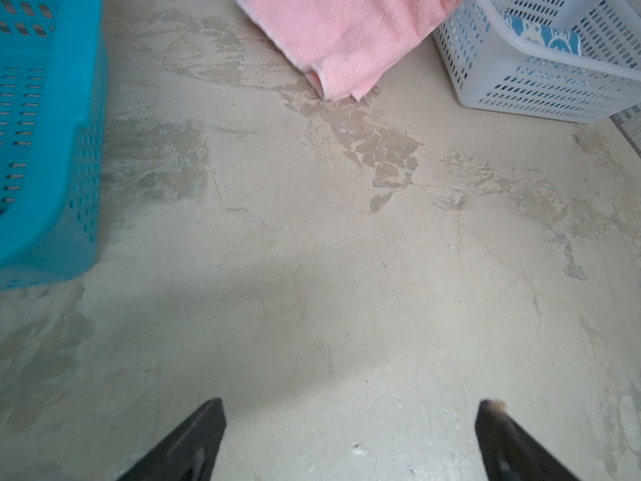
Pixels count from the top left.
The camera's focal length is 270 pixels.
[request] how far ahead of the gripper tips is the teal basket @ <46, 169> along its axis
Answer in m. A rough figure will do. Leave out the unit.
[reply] 0.04
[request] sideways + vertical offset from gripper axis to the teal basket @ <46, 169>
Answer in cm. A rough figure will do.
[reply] left: 11, then up: 6
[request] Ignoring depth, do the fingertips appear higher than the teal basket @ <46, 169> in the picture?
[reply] no
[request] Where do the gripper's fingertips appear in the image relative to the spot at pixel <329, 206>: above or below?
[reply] below
